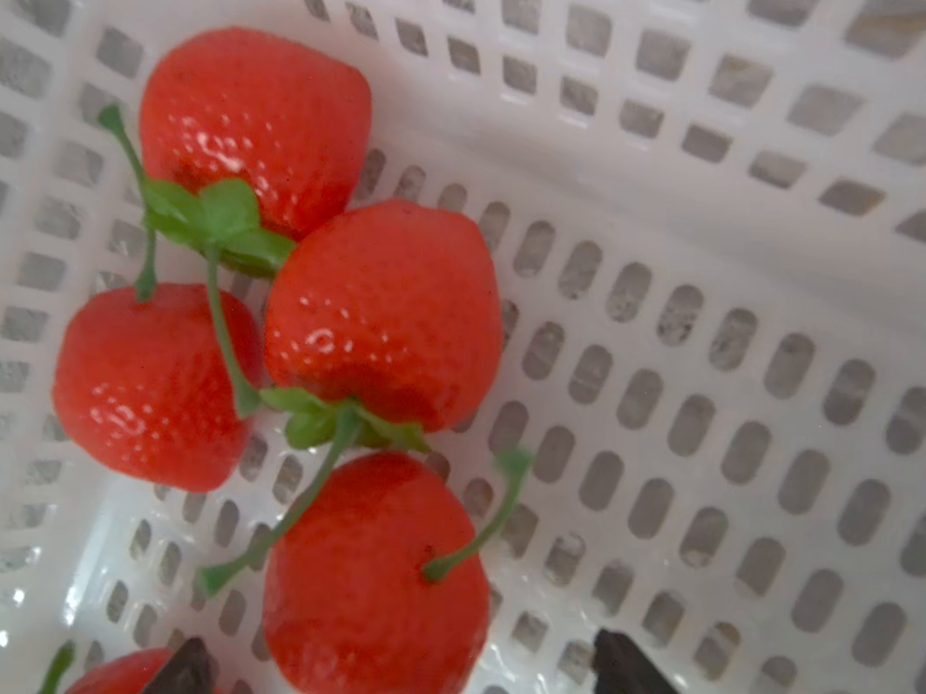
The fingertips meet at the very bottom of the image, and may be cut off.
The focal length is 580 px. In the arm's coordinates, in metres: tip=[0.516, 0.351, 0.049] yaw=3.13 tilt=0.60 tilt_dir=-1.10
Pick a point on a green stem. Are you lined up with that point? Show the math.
Green stem: at (348, 423)
Where the gripper would land if it went straight down: (413, 670)
Offset right in the picture: about -0.008 m
Offset up in the picture: about 0.038 m
Picture right, in the arm's axes = (cos(yaw), sin(yaw)) = (cos(3.13), sin(3.13)) = (-1.000, 0.012)
Picture up, in the arm's axes = (-sin(yaw), cos(yaw)) = (-0.012, -1.000)
Move = offset right * picture right + offset up * picture up = -0.008 * (-1.000, 0.012) + 0.038 * (-0.012, -1.000) = (0.008, -0.038) m
New position = tip + move = (0.516, 0.351) + (0.008, -0.038) = (0.524, 0.313) m
Length of the move = sqrt(0.008^2 + (-0.038)^2) = 0.039 m
Lined up (within 0.02 m)? 0.039 >= 0.02, so no
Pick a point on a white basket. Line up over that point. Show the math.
White basket: at (835, 100)
Where the gripper would land if it went straight down: (413, 670)
Offset right in the picture: about 0.060 m
Offset up in the picture: about 0.080 m
Picture right, in the arm's axes = (cos(yaw), sin(yaw)) = (cos(3.13), sin(3.13)) = (-1.000, 0.012)
Picture up, in the arm's axes = (-sin(yaw), cos(yaw)) = (-0.012, -1.000)
Move = offset right * picture right + offset up * picture up = 0.060 * (-1.000, 0.012) + 0.080 * (-0.012, -1.000) = (-0.061, -0.079) m
New position = tip + move = (0.516, 0.351) + (-0.061, -0.079) = (0.455, 0.272) m
Length of the move = sqrt((-0.061)^2 + (-0.079)^2) = 0.100 m
Lined up before moving (within 0.02 m)? 0.100 >= 0.02, so no
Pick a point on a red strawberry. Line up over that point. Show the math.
Red strawberry: at (260, 111)
Where the gripper would land if it went straight down: (413, 670)
Offset right in the picture: about -0.024 m
Offset up in the picture: about 0.086 m
Picture right, in the arm's axes = (cos(yaw), sin(yaw)) = (cos(3.13), sin(3.13)) = (-1.000, 0.012)
Picture up, in the arm's axes = (-sin(yaw), cos(yaw)) = (-0.012, -1.000)
Move = offset right * picture right + offset up * picture up = -0.024 * (-1.000, 0.012) + 0.086 * (-0.012, -1.000) = (0.023, -0.086) m
New position = tip + move = (0.516, 0.351) + (0.023, -0.086) = (0.539, 0.265) m
Length of the move = sqrt(0.023^2 + (-0.086)^2) = 0.089 m
Lined up before moving (within 0.02 m)? 0.089 >= 0.02, so no
